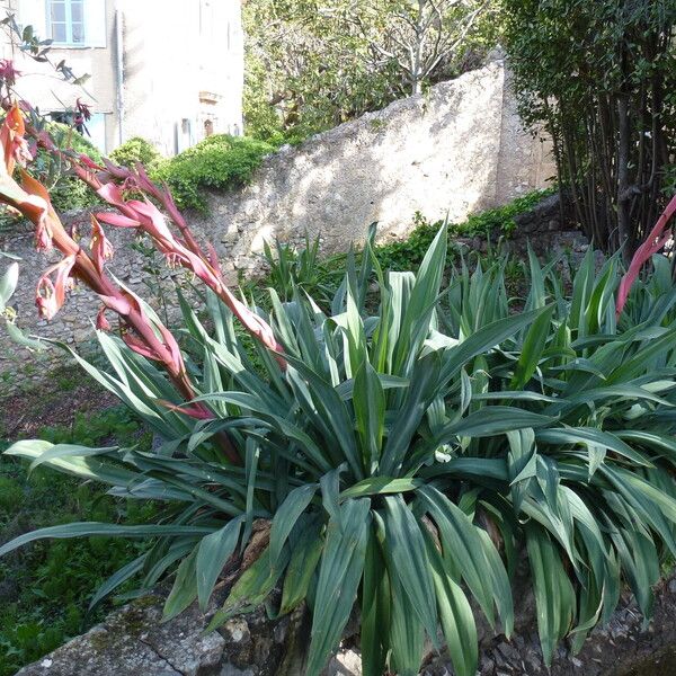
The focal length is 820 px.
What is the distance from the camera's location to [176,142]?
1573 centimetres

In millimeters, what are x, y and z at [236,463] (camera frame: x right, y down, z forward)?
(-327, 402, 2641)

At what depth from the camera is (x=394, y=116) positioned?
1034 centimetres

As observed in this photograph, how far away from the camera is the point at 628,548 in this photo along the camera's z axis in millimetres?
2553

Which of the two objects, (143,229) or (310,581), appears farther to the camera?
(310,581)

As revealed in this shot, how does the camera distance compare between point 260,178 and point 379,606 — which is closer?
point 379,606

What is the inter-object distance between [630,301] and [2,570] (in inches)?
121

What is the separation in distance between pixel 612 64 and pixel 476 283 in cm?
414

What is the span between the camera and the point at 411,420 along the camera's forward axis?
246 centimetres

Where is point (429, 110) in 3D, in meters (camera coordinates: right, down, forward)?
(1.18, -2.91, 10.56)

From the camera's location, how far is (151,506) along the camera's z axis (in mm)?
3641

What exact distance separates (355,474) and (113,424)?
2.89 metres

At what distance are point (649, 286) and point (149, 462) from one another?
2631 millimetres

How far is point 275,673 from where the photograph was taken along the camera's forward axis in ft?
7.49

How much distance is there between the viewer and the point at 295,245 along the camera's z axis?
32.2 ft

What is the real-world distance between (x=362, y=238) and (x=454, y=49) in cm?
345

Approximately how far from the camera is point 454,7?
38.0 feet

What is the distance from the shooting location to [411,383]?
2451 mm

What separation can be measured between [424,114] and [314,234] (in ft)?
7.07

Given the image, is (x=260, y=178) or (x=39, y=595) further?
(x=260, y=178)

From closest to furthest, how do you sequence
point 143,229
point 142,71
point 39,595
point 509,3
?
point 143,229 → point 39,595 → point 509,3 → point 142,71

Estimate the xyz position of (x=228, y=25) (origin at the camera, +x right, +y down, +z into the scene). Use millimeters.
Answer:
(-2531, -7205, 19000)

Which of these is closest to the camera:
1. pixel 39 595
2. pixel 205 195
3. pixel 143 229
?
pixel 143 229
